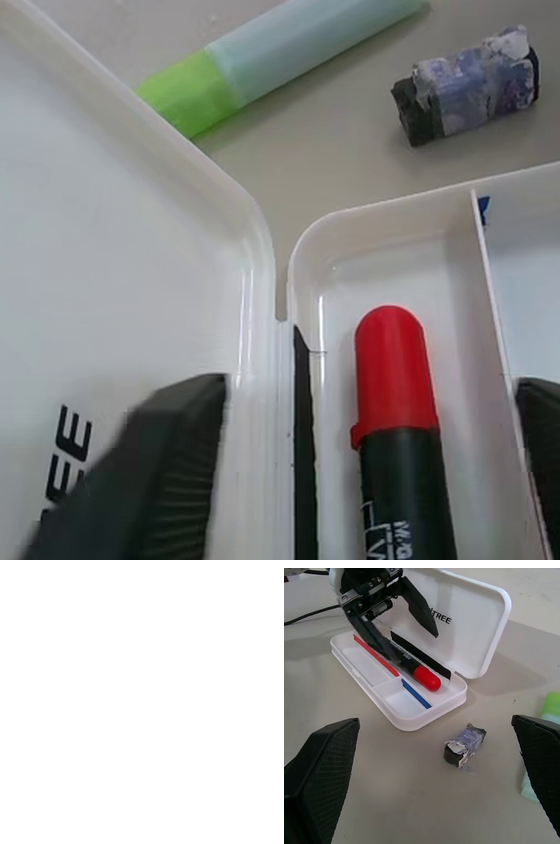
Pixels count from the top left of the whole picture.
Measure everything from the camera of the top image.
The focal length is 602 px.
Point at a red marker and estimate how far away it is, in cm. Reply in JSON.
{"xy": [394, 427], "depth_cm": 13.1}
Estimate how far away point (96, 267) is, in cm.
11.2
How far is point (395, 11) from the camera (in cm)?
21.3
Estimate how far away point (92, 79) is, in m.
0.120
